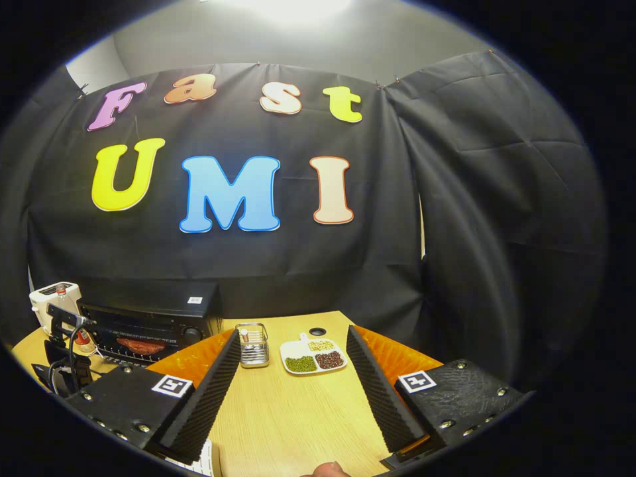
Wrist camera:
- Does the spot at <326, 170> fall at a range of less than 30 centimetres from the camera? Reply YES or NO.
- NO.
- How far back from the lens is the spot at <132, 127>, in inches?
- 19.0 inches.
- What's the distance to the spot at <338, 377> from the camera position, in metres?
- 0.363 metres.
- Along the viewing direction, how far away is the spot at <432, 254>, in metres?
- 0.789 metres.
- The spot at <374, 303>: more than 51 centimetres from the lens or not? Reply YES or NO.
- YES.
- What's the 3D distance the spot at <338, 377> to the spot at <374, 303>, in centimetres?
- 49.0 centimetres.
